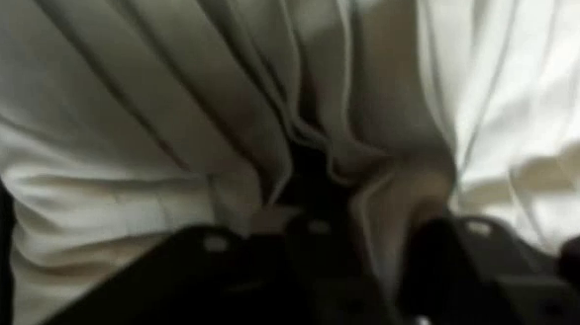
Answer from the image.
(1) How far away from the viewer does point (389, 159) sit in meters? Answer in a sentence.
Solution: From the viewpoint of this photo, point (389, 159) is 0.160 m away.
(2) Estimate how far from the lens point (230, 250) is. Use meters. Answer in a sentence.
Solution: Point (230, 250) is at a depth of 0.119 m.
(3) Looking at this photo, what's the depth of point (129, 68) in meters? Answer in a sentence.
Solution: Along the camera's viewing axis, point (129, 68) is 0.152 m out.
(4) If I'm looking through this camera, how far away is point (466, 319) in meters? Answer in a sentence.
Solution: The camera sees point (466, 319) at a depth of 0.117 m.
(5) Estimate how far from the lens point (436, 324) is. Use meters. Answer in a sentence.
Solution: Point (436, 324) lies at roughly 0.135 m from the camera.
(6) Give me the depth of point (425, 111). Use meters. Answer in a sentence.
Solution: In this image, the depth of point (425, 111) is roughly 0.155 m.
